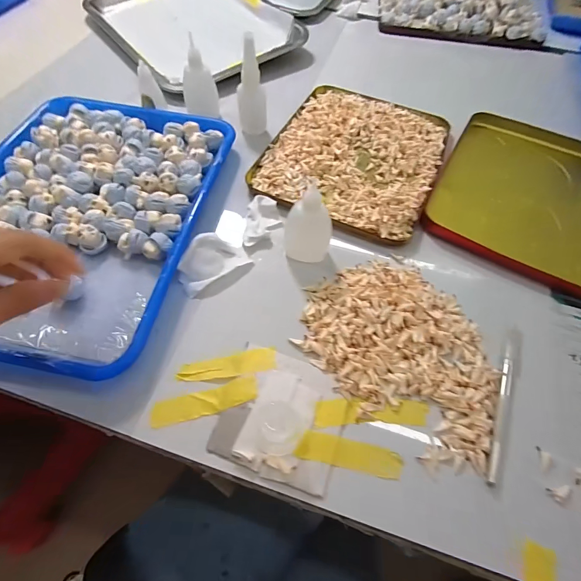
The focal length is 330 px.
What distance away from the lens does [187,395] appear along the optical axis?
10.49 inches

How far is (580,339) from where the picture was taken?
0.304 metres

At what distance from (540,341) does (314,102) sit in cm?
39.6

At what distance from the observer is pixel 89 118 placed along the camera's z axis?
1.321 ft

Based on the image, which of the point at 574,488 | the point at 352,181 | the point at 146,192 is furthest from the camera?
the point at 352,181

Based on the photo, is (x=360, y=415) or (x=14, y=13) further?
(x=14, y=13)

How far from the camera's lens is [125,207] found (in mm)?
328

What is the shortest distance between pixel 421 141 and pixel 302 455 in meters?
0.395

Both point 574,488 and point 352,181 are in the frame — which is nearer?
point 574,488

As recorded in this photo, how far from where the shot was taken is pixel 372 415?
0.261m

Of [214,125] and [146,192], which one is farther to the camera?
[214,125]

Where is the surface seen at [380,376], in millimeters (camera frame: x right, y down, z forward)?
(77, 73, 277)

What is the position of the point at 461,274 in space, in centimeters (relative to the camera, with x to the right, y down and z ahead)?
(17.8, -1.6, 34.0)

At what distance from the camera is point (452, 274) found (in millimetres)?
344

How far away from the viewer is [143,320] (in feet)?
0.884

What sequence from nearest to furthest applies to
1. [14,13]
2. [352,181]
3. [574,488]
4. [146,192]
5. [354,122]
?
[574,488], [146,192], [352,181], [354,122], [14,13]

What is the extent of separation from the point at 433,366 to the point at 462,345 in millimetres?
38

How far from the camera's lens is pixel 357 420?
26.0 cm

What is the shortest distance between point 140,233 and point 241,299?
11.4 cm

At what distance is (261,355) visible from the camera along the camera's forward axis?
0.917ft

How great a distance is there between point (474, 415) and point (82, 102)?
547 millimetres

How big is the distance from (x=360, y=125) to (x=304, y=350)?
32.6 cm

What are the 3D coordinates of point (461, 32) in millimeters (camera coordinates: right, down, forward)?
(310, -468, 593)
